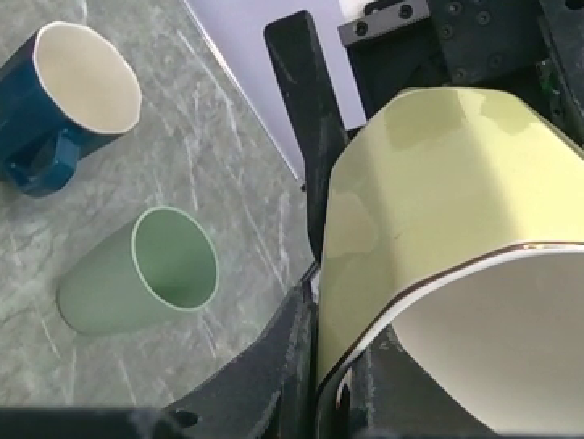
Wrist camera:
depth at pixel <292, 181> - 81 cm
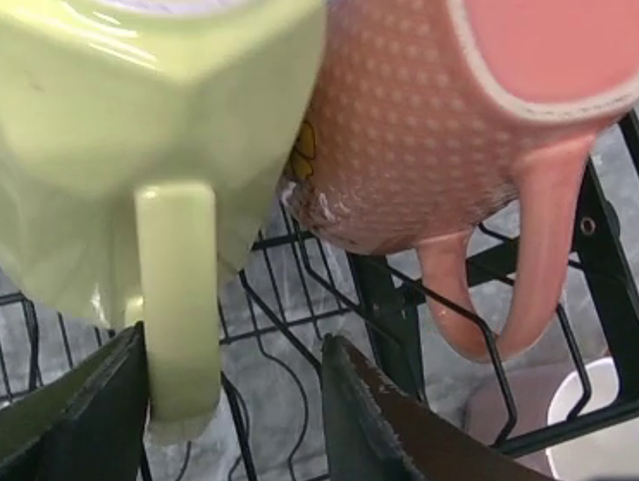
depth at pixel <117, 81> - 11 cm
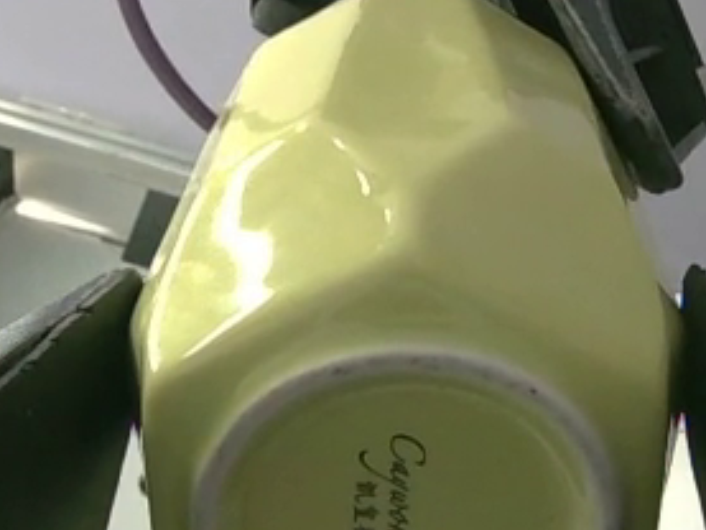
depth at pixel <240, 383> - 10 cm
